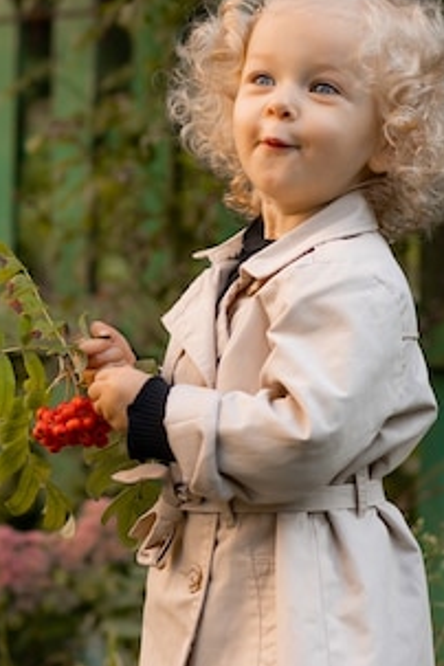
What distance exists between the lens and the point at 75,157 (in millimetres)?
4230

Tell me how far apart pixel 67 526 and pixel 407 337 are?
52 centimetres

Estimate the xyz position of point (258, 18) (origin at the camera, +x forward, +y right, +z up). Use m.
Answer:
(2.30, 0.05, 0.43)

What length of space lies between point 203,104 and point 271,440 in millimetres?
637

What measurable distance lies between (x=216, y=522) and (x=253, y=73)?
59 centimetres

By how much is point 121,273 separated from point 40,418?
2.25 meters

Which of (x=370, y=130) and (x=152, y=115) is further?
(x=152, y=115)

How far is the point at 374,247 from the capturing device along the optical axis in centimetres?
226

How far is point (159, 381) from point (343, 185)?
37 centimetres

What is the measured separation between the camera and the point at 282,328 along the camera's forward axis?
215 centimetres

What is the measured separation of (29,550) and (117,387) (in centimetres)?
175

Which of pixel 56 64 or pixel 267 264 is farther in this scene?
pixel 56 64

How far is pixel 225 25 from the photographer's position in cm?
239

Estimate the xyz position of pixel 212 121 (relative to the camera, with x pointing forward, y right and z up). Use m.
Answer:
(2.50, -0.01, 0.31)

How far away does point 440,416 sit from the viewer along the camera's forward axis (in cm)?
379

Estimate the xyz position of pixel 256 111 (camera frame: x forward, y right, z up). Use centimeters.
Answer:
(222, 4, 29)

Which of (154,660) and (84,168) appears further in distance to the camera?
(84,168)

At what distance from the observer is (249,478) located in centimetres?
210

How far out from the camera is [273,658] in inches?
85.0

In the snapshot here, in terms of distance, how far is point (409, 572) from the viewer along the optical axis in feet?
7.48

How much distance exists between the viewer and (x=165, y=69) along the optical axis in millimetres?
3947
